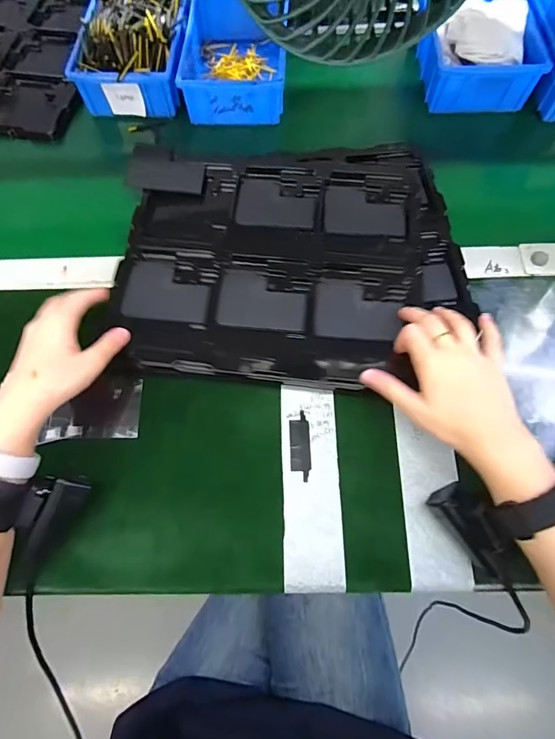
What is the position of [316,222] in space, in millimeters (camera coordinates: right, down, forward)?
(44, -166, 473)

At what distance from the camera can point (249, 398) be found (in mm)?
419

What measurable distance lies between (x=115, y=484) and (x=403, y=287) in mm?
344

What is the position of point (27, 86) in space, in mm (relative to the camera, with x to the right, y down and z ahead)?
(-367, -415, 594)

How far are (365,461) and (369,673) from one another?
0.863 ft

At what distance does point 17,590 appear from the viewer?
1.155ft

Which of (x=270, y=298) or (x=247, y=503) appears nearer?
(x=247, y=503)

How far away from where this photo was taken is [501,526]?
33.1 cm

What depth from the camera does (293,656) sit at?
0.483 m

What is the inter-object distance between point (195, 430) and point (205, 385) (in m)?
0.044

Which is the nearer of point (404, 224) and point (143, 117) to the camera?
point (404, 224)

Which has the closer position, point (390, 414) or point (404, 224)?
point (390, 414)

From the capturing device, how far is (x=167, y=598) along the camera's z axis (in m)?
1.182

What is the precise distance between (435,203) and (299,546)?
0.409 metres

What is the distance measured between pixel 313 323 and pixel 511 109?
0.432m

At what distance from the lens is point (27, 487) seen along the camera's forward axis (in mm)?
330

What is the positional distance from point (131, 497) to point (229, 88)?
49.9 centimetres

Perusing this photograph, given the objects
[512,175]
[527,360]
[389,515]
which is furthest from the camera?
[512,175]

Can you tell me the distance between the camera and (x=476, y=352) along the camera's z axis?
0.373m

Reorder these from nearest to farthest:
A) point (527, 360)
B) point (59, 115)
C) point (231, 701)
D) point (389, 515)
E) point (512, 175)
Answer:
point (389, 515) < point (527, 360) < point (231, 701) < point (59, 115) < point (512, 175)

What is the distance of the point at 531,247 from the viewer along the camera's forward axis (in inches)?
19.15

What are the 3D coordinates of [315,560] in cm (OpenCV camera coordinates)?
(3.3, 16.5, 37.0)

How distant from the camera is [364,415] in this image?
0.413 metres
